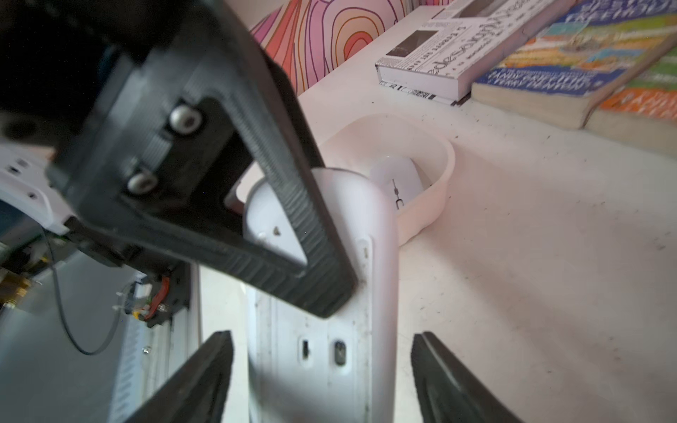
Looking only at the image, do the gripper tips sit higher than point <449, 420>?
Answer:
yes
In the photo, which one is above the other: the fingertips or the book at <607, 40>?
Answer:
the book at <607, 40>
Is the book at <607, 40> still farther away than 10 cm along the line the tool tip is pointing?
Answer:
yes
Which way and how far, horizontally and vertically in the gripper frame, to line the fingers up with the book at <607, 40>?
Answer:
313 mm to the right, 128 mm up
